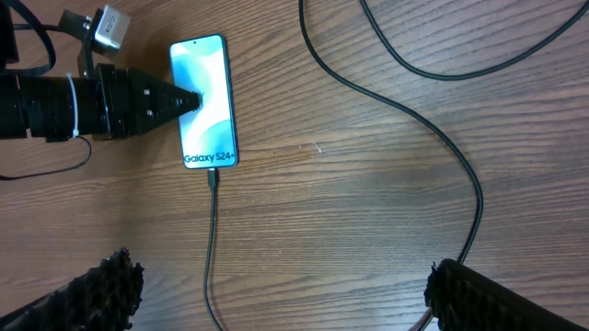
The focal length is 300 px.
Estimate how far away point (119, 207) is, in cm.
45.6
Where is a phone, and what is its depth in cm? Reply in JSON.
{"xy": [199, 58], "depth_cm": 36.1}
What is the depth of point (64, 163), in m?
0.490
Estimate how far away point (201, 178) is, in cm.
39.3
